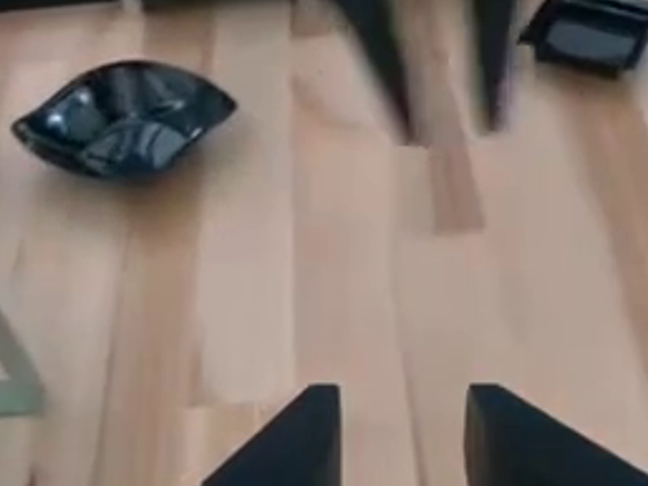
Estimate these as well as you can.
- depth of the spot at pixel (x=603, y=321): 0.334 m
- the spot at pixel (x=94, y=273) z distance from camera: 0.376 m
- camera-to-spot at pixel (x=185, y=401) distance: 0.327 m
- measured depth of the spot at pixel (x=548, y=280): 0.350 m
- the spot at pixel (x=293, y=56) camera range: 0.466 m
- depth at the spot at pixel (x=190, y=56): 0.476 m
- depth to the spot at pixel (x=598, y=431): 0.302 m
